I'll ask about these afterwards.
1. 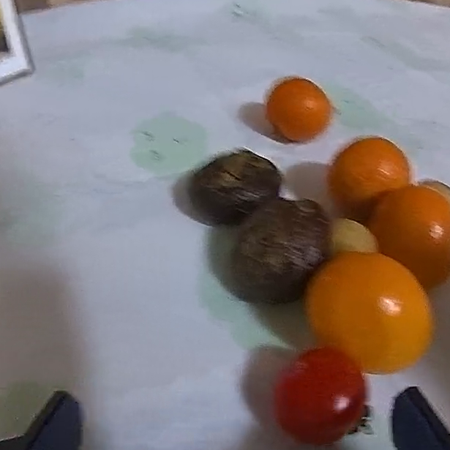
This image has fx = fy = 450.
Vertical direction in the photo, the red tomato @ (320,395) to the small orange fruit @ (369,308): up.
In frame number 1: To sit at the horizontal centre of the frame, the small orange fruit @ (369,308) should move left.
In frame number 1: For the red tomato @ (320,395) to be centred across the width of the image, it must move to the left.
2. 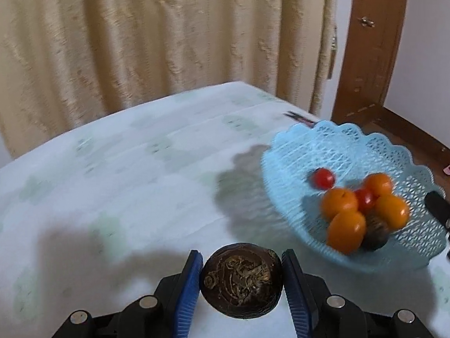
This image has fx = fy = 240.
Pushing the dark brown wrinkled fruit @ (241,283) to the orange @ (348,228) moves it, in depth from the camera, farther
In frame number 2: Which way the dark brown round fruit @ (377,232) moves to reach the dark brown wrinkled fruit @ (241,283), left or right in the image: left.
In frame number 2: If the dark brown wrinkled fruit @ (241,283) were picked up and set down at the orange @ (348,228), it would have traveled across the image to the right.
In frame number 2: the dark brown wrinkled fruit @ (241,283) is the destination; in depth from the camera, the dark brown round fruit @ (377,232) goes closer
